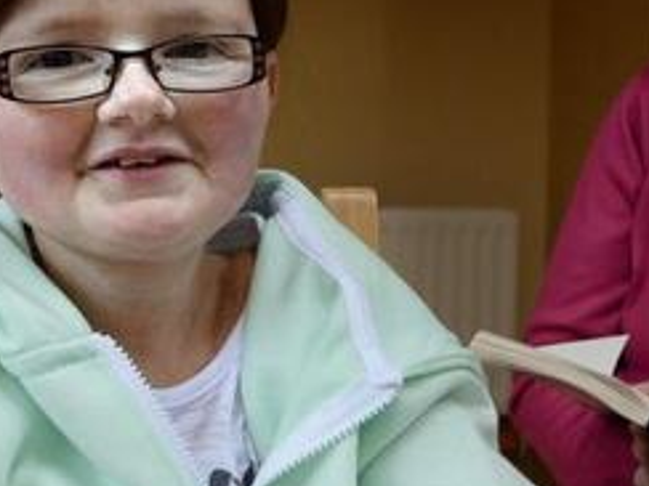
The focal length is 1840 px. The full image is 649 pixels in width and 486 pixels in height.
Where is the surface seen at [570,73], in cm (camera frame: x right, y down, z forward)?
(60, -41, 448)

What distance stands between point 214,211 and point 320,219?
0.18 meters

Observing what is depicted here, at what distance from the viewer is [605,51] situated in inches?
166

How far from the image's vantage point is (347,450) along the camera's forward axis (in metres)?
1.02

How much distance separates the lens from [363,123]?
4.60 meters

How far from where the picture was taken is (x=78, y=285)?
1033 mm

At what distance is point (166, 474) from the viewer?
95cm

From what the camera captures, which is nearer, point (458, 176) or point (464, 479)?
point (464, 479)

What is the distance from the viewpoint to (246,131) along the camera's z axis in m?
0.96

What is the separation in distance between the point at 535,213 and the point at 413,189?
0.32 m

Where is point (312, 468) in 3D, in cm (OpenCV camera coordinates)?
(-1, 12, 101)

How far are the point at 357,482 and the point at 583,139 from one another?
338 cm

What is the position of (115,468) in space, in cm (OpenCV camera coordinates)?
(-11, 12, 94)

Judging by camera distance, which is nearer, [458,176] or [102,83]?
[102,83]

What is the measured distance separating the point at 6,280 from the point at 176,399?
0.41 ft

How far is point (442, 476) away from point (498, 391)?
11.2 ft

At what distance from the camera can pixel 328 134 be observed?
15.0 ft

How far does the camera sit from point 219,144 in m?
0.95

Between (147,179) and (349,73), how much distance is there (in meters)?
3.66

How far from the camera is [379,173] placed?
4.61 meters
